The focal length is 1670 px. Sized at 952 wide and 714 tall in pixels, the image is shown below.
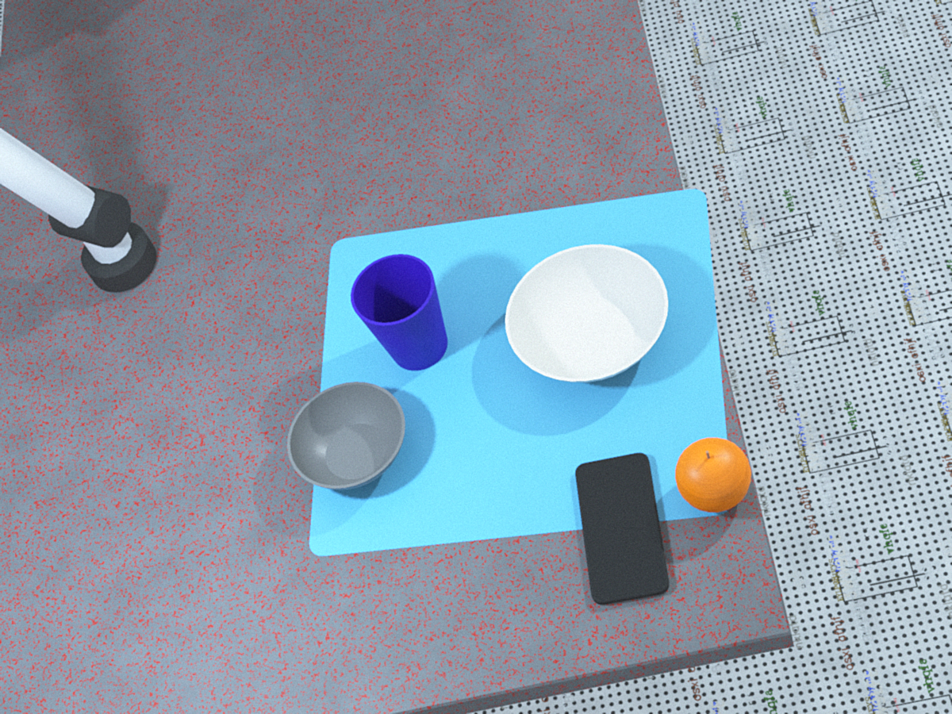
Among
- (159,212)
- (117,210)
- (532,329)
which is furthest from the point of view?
(159,212)

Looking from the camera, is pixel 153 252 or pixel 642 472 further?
pixel 153 252

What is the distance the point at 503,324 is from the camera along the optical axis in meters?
1.64

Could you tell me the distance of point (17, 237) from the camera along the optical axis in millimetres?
1868

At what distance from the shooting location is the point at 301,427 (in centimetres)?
159.7

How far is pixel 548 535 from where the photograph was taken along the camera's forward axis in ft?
4.93

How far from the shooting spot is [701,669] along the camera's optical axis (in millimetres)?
2386

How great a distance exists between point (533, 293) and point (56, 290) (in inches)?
21.47

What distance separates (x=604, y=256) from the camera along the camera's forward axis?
161.5cm

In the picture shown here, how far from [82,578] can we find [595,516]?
1.641 feet

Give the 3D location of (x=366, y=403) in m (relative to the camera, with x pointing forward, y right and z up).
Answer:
(1.607, -0.106, -0.045)

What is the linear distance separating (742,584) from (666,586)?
0.07 m

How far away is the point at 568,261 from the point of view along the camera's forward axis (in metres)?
1.62

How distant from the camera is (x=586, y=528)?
4.877 ft

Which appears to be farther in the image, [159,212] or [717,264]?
[717,264]

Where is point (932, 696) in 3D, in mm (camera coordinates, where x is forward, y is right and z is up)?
(2286, 626, -465)

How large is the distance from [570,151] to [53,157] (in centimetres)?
61.5
